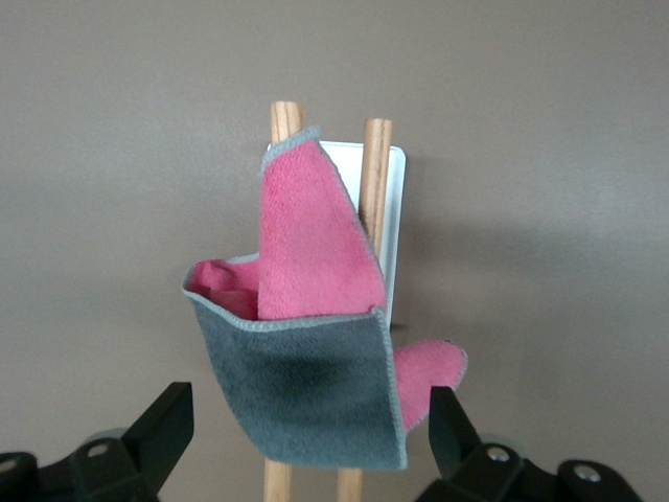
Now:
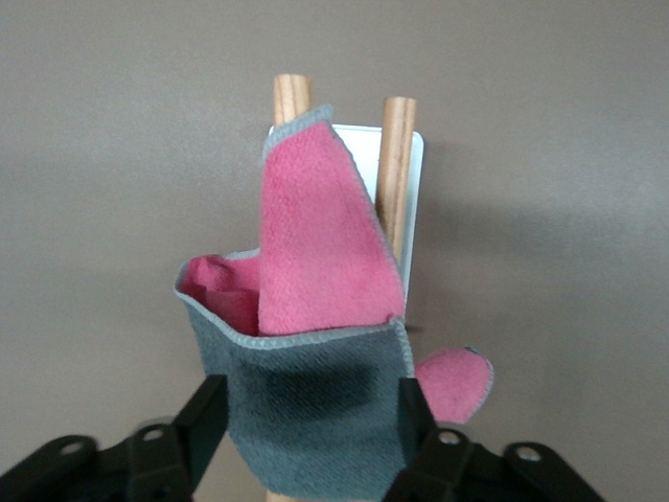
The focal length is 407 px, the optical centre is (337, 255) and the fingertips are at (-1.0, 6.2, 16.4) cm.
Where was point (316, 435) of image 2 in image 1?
[307, 407]
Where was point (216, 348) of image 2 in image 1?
[221, 336]
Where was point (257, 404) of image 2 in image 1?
[257, 379]
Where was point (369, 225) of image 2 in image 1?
[352, 227]
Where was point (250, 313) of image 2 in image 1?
[250, 307]
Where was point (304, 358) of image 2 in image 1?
[297, 339]
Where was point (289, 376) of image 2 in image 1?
[284, 354]
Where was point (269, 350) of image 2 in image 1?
[267, 332]
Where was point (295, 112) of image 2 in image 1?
[288, 132]
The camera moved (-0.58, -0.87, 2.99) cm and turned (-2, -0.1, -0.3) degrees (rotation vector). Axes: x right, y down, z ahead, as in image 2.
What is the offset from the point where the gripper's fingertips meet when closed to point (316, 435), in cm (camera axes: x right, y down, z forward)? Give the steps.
Match in image 1: (307, 407)
Lens distortion: small
With the camera's turn undone = (307, 407) rotated by (2, 0.1, 0.3) degrees = (307, 391)
Disparity in y = 391 - 435 = -44 px
Pixels from centre = 391 - 255 = 136 px
Depth = (focal length × move down - pixels from centre × move ahead) / disparity = (407 × (-0.87) - 136 × 2.99) / (-44) = (-354.09 - 406.64) / (-44) = -760.73 / (-44) = 17.3 cm
Right of the camera = (x - centre x) × depth / focal length = (316 - 337) × 17.3 / 407 = -0.9 cm
Down from the camera = (y - centre y) × depth / focal length = (435 - 255) × 17.3 / 407 = 7.7 cm
Offset = (right, down, depth) - fingertips = (-0.9, 7.7, 17.3) - (-1.0, 6.2, 16.4) = (0.1, 1.5, 0.9) cm
Between the fingers? maybe
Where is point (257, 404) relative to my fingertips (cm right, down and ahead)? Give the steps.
Match in image 1: (257, 379)
Lens distortion: small
With the camera's turn undone = (257, 379) rotated by (2, 0.1, 0.3) degrees = (258, 363)
Disparity in y = 363 - 404 = -41 px
Pixels from centre = 363 - 255 = 108 px
Depth = (focal length × move down - pixels from centre × move ahead) / disparity = (407 × (-0.87) - 108 × 2.99) / (-41) = (-354.09 - 322.92) / (-41) = -677.01 / (-41) = 16.5 cm
Right of the camera = (x - centre x) × depth / focal length = (257 - 337) × 16.5 / 407 = -3.2 cm
Down from the camera = (y - centre y) × depth / focal length = (404 - 255) × 16.5 / 407 = 6.0 cm
Offset = (right, down, depth) - fingertips = (-3.2, 6.0, 16.5) - (-1.0, 6.2, 16.4) = (-2.2, -0.2, 0.1) cm
Between the fingers? maybe
